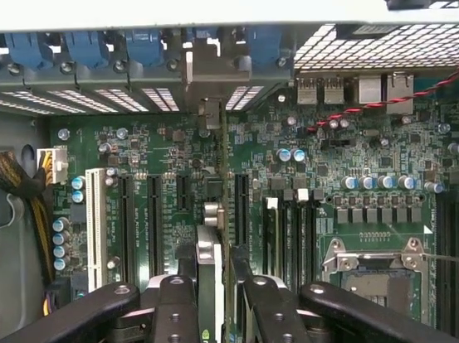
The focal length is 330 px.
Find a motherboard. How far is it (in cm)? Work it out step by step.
Position in the image: (334, 201)
Edge pixels: (69, 177), (440, 206)
Size in pixels = sqrt((440 - 69)^2 + (206 - 177)^2) = 372 px
True size ≈ 26.6 cm
Depth = focal length * true size / size in pixels = 330 * 26.6 / 372 = 23.6 cm
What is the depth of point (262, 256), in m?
0.232
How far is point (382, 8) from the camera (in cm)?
8.3
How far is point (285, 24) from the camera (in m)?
0.084
